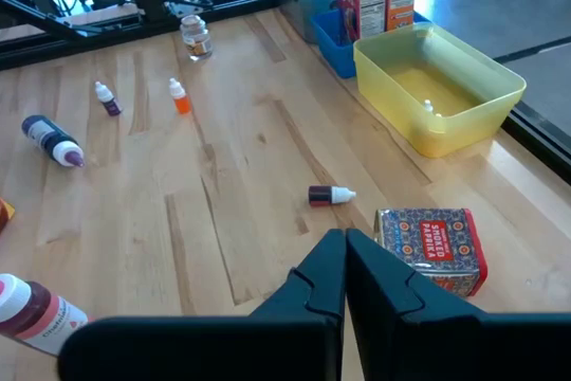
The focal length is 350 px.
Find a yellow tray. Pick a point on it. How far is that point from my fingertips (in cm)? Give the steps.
Where the fingertips would meet: at (350, 250), depth ≈ 10.9 cm
Yellow tray: at (417, 64), depth ≈ 50.4 cm
Forward = object depth − fingertip depth = 50.4 − 10.9 = 39.5 cm
Right of the fingertips ≈ 13.7 cm
Down from the fingertips ≈ -20.6 cm
Straight-line distance = √(forward² + right² + down²) = √(39.5² + 13.7² + (-20.6)²) = 46.6 cm
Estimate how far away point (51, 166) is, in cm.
42.5
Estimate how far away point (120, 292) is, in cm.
31.3
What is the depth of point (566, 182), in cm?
36.5
